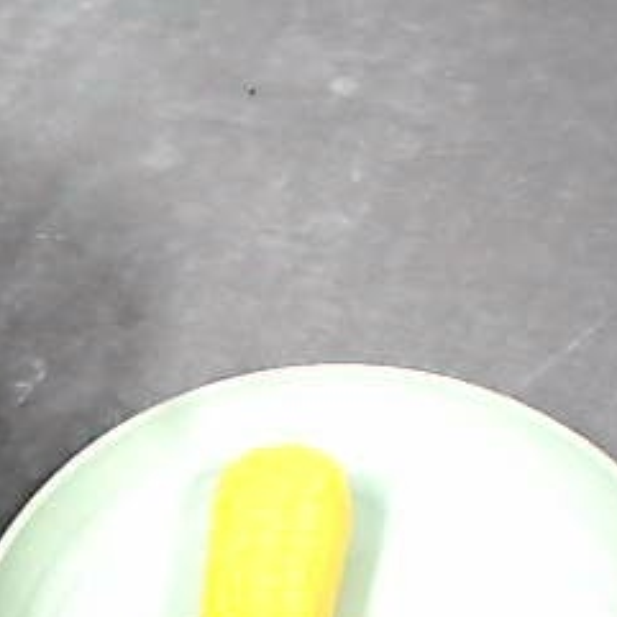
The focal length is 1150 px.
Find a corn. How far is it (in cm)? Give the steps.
Position in the image: (280, 518)
Edge pixels: (205, 580), (337, 599)
Apparent size = sqrt((337 - 205)**2 + (599 - 580)**2) = 133 px
Real size ~ 3.6 cm
Distance = focal length * real size / apparent size = 1150 * 3.6 / 133 = 31.1 cm
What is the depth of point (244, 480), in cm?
32.7
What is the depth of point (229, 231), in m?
0.456
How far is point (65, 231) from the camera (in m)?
0.471
